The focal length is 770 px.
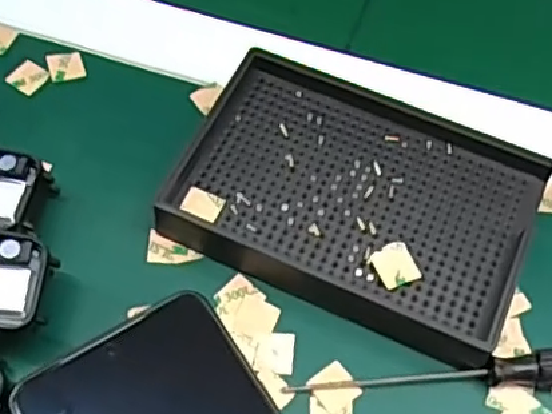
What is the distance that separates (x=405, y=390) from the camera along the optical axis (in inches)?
11.13

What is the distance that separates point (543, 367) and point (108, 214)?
0.581ft

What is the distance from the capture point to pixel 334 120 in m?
0.327

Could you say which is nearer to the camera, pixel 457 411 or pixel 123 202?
pixel 457 411

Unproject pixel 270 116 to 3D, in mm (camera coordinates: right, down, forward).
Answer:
(-2, -38, 326)

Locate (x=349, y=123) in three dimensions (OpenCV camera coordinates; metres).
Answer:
(0.031, -0.036, 0.327)

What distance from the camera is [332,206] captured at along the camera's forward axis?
0.306m

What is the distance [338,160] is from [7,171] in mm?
134

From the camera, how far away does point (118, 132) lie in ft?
1.097

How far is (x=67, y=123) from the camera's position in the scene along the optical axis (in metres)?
0.335

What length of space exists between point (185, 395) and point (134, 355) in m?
0.023

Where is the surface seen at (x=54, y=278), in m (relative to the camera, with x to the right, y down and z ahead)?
(-0.085, 0.027, 0.291)

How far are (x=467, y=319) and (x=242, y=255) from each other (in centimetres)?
8.9

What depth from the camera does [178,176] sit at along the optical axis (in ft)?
0.991

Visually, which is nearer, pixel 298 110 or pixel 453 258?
pixel 453 258

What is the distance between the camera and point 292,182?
31.1cm

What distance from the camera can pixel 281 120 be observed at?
12.82 inches

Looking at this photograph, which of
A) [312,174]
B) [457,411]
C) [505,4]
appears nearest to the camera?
[457,411]

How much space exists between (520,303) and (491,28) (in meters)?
0.276

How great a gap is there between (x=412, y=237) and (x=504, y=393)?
0.067 metres

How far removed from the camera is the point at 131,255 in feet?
1.000

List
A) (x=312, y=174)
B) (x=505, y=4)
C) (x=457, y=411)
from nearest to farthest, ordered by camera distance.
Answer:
(x=457, y=411) < (x=312, y=174) < (x=505, y=4)
